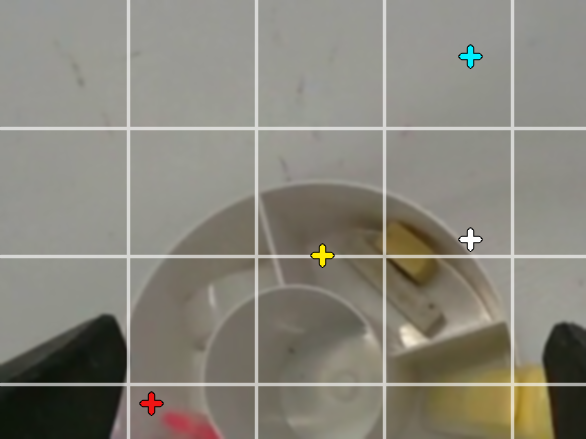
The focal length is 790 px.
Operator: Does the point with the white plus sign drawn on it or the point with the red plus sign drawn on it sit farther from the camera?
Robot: point with the white plus sign drawn on it
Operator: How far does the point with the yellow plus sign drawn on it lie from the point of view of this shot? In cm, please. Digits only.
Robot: 35.4
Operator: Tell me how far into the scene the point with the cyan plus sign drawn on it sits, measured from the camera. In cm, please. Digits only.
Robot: 39.2
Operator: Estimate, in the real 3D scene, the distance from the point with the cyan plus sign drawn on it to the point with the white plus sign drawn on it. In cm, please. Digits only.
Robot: 9.4
